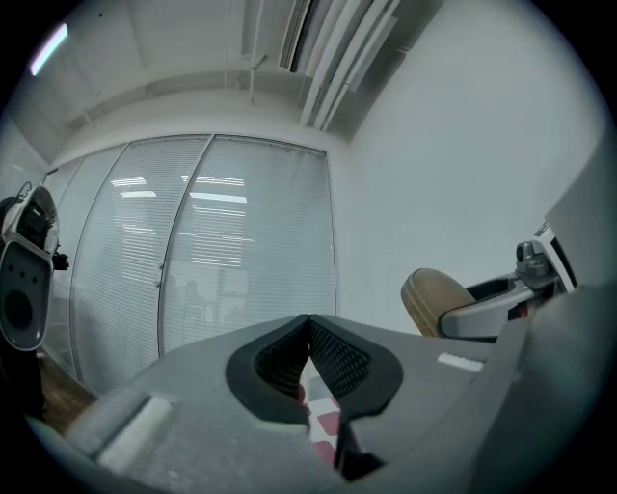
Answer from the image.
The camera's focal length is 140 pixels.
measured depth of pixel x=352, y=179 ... 122.9 centimeters
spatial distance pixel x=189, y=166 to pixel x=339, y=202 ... 121.9 centimeters
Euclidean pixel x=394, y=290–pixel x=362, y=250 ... 36.4 centimeters
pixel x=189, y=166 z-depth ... 85.5 centimeters
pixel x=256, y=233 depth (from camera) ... 86.3 centimeters
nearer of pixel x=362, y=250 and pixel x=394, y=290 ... pixel x=394, y=290
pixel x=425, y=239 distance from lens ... 60.6 centimeters
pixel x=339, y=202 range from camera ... 109.6 centimeters
